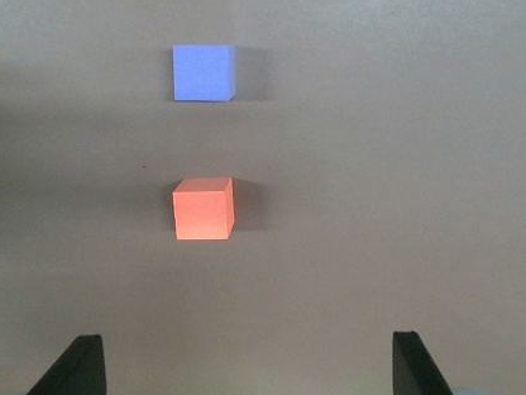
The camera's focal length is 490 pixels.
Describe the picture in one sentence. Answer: A blue block and an orange block sit on a plain grey surface, with two dark gripper fingers at the bottom edge.
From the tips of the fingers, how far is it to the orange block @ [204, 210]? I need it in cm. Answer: roughly 41.9 cm
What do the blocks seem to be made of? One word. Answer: Foam
